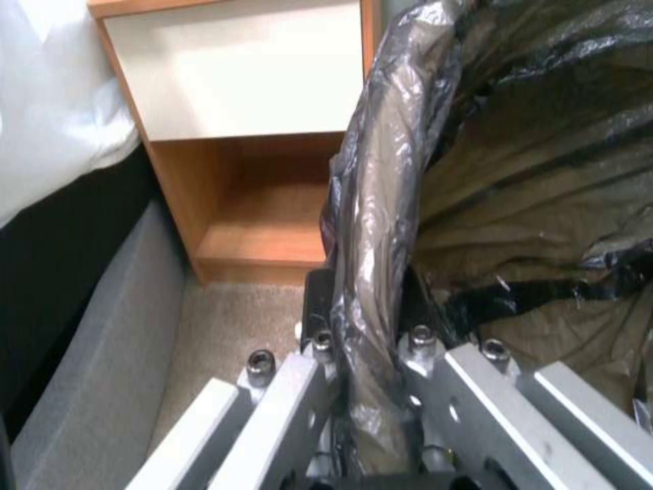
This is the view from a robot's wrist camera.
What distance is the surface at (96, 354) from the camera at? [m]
0.443 metres
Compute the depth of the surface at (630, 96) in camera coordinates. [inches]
6.4 inches
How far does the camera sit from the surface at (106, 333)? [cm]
46.5 centimetres
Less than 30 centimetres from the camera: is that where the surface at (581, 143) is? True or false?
true
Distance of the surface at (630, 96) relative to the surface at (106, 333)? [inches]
21.9 inches
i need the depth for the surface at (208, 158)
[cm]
74.2 centimetres
